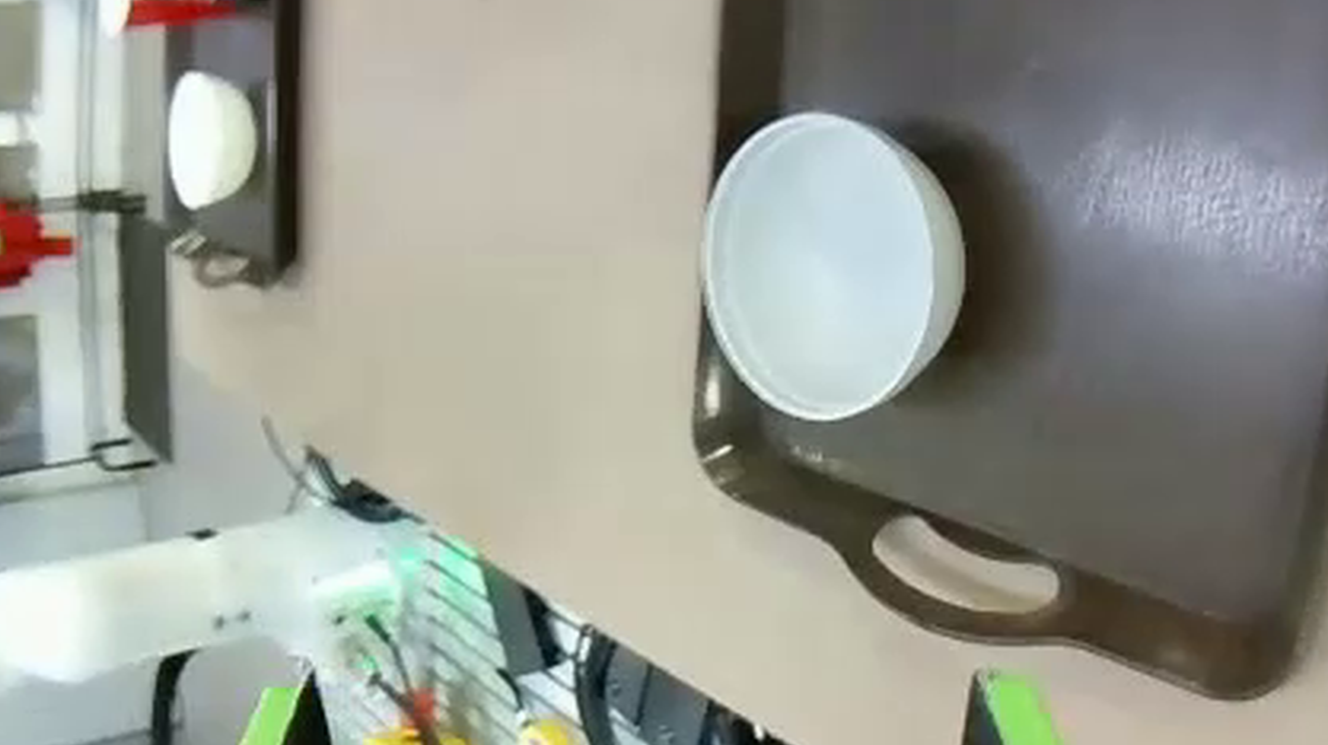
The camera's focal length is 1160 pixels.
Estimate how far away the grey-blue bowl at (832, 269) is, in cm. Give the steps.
Actual span: about 11.2 cm
Opposite edges: (832, 116), (832, 421)
Apparent span = 421 - 116 = 305 px
Distance from the camera = focal length * actual span / apparent span = 1160 * 11.2 / 305 = 42.6 cm
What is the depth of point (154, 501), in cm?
459.7
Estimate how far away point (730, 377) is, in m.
0.519
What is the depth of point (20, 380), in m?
4.198
